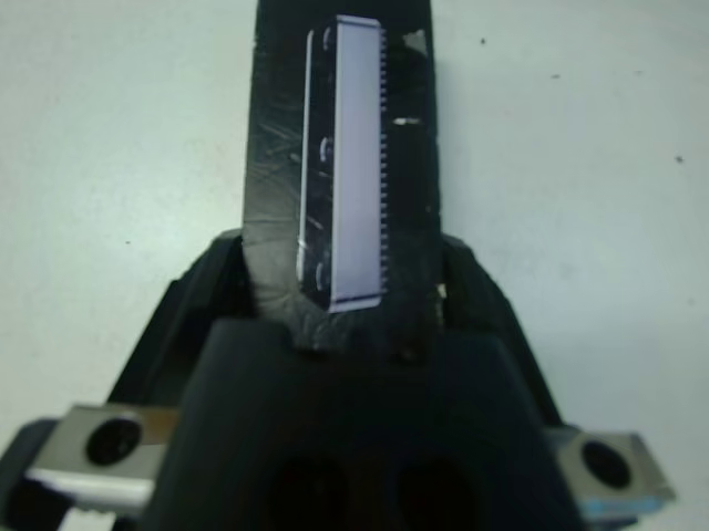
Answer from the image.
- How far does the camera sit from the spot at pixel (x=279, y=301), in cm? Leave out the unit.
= 8.5
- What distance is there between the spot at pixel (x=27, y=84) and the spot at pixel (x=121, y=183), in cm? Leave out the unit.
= 4.9
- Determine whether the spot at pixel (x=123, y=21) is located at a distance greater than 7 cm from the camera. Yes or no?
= Yes
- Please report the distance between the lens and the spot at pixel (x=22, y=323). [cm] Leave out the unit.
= 10.0
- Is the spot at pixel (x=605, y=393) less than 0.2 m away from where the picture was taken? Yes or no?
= Yes
